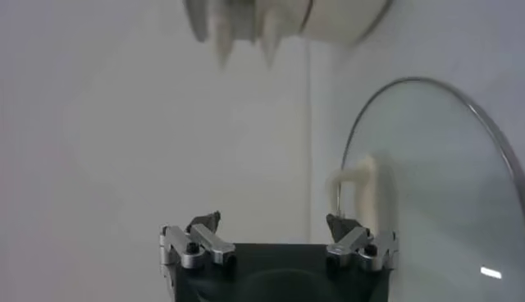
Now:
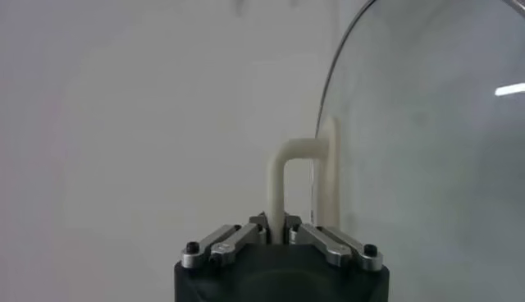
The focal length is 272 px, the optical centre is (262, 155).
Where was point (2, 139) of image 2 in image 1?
out of view
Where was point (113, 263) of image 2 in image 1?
out of view
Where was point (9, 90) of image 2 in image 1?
out of view
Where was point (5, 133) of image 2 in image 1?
out of view
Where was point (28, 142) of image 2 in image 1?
out of view
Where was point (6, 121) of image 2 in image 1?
out of view
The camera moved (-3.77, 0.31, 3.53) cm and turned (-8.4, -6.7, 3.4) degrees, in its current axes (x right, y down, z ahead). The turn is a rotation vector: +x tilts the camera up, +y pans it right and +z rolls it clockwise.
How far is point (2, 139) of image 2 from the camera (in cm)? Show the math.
Match in image 1: out of view, so can't triangulate
Estimated depth ≈ 56.4 cm
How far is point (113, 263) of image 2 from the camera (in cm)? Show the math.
Match in image 1: out of view, so can't triangulate
Estimated depth ≈ 56.1 cm
